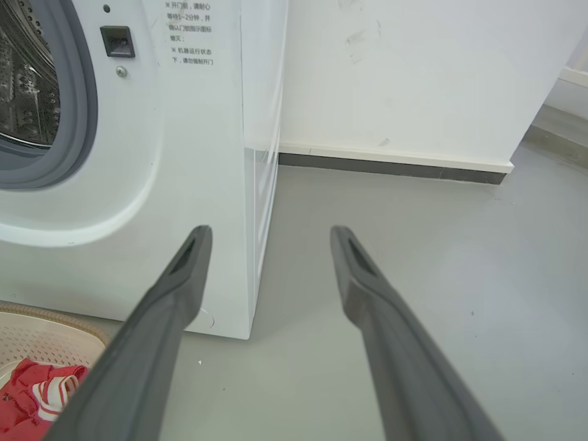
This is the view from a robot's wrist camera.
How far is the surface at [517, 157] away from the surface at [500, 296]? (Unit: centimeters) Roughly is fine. 68 cm
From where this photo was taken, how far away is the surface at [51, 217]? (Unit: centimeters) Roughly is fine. 36 cm
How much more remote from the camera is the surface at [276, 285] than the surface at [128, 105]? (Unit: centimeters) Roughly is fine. 40 cm
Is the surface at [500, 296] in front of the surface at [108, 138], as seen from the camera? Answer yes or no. no
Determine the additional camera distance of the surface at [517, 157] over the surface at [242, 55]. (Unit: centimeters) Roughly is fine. 91 cm
